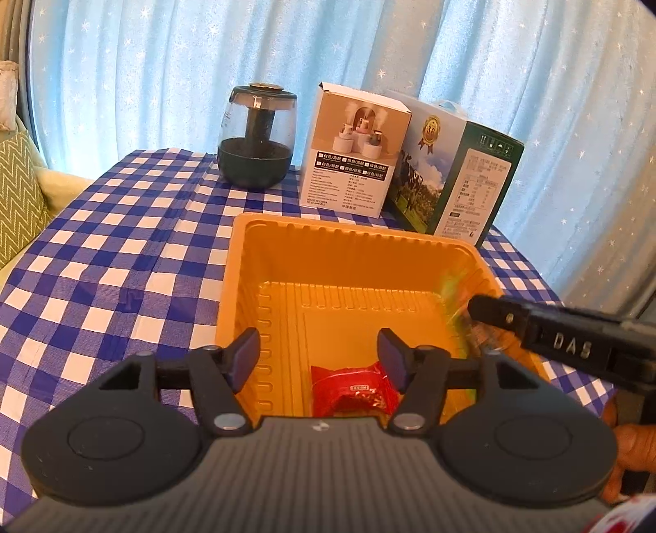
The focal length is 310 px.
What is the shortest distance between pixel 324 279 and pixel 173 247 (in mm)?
177

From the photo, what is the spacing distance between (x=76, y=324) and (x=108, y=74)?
0.874 m

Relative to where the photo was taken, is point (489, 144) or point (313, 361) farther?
point (489, 144)

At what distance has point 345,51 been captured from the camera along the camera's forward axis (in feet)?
2.070

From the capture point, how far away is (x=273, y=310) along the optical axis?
0.287 metres

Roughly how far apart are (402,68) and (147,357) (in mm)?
650

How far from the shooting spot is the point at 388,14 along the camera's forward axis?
1.520 ft

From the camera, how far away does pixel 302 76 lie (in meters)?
0.645

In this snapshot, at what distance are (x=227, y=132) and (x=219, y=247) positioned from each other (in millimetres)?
214

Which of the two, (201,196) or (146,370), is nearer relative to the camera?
(146,370)

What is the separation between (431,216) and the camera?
413 millimetres

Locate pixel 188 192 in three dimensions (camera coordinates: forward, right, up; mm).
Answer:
(430, -200, 102)

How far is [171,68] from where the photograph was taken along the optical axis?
63.4 centimetres

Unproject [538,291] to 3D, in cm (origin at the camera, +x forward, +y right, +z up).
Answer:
(42.4, 37.5, -5.5)

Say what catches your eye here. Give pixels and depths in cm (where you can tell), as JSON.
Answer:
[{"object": "white carton", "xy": [349, 152], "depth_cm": 42.9}, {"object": "red snack packet", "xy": [349, 390], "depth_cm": 20.3}, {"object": "green carton", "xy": [459, 176], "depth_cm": 37.8}, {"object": "dark glass jar", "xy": [256, 140]}, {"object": "orange plastic tray", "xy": [349, 224]}]

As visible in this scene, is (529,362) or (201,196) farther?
(201,196)

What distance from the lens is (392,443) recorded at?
52 mm

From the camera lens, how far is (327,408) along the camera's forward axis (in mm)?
199
